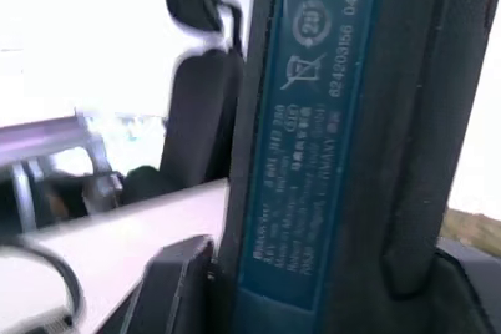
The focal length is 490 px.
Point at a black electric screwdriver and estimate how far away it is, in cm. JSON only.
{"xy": [372, 25], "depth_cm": 6.2}
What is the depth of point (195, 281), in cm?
8.0
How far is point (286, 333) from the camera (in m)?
0.075
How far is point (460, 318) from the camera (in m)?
0.070
